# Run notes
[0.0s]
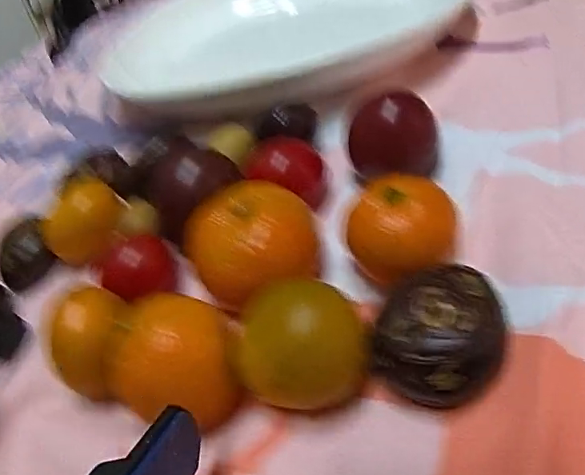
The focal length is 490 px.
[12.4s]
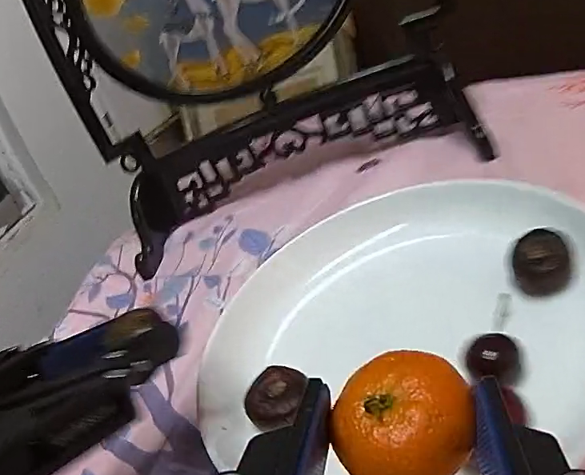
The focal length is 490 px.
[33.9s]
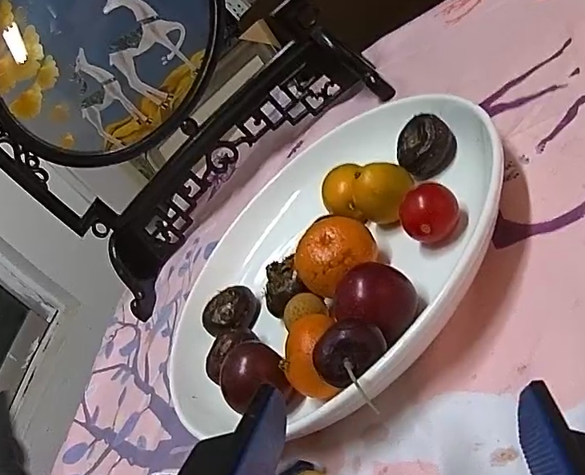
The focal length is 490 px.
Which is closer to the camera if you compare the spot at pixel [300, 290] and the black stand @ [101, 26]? The spot at pixel [300, 290].
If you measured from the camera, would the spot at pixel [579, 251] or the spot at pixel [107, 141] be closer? The spot at pixel [579, 251].
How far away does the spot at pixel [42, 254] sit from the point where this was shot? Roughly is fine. 137 cm.
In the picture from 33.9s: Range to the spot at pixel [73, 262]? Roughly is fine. 143 cm.
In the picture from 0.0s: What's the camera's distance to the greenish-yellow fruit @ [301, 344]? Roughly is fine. 12 cm.
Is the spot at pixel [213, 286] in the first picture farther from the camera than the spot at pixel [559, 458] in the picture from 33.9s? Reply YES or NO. YES.
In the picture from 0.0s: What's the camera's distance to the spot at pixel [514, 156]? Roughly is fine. 19 cm.
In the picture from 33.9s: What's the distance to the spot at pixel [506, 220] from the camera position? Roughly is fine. 23 cm.
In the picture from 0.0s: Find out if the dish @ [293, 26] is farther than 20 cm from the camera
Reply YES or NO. YES.
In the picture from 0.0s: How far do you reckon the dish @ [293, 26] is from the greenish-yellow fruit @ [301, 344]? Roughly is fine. 28 cm.
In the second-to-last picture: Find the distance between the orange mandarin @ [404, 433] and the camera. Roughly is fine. 10 cm.
